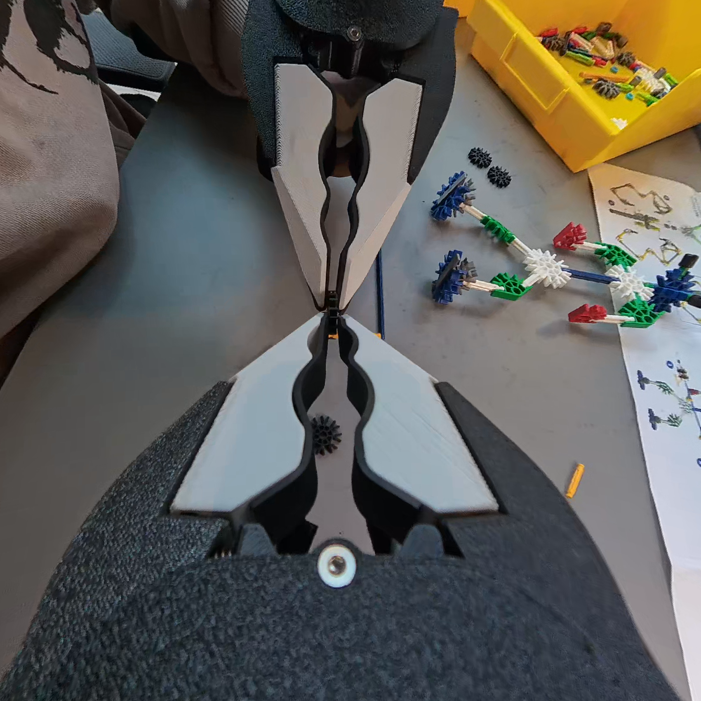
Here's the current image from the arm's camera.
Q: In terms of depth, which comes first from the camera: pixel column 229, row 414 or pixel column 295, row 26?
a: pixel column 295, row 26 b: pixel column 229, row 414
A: b
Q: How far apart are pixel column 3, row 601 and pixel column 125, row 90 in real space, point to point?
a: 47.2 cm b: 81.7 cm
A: a
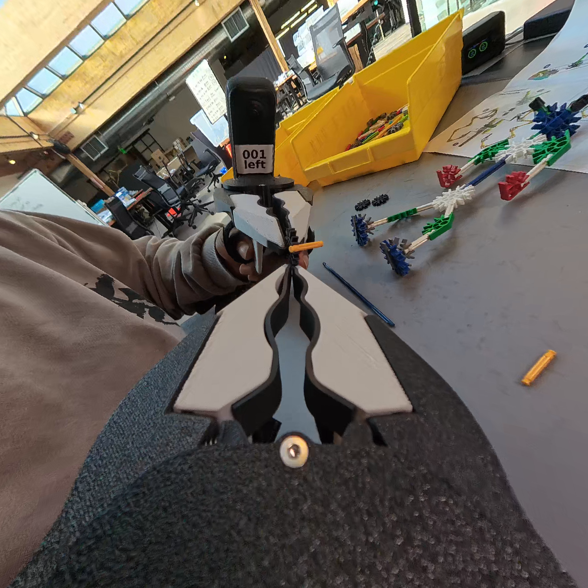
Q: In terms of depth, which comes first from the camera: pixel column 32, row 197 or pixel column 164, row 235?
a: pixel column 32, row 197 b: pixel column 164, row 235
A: a
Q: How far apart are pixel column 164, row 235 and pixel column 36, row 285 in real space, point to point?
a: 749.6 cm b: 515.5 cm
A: b
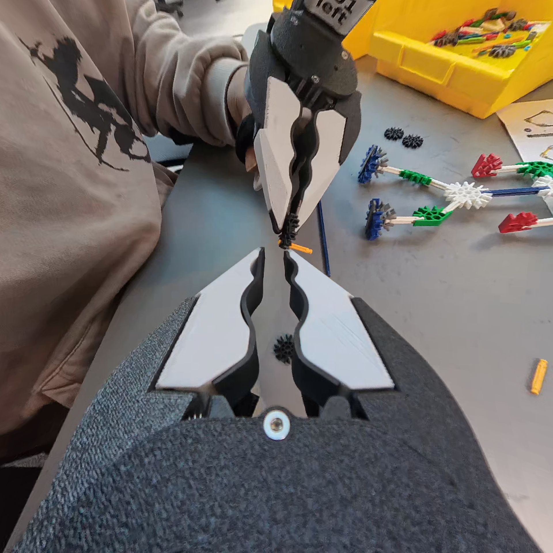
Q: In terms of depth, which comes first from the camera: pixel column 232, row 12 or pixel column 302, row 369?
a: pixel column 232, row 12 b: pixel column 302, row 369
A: b
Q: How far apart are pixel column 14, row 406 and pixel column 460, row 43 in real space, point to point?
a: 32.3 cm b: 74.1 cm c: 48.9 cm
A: b
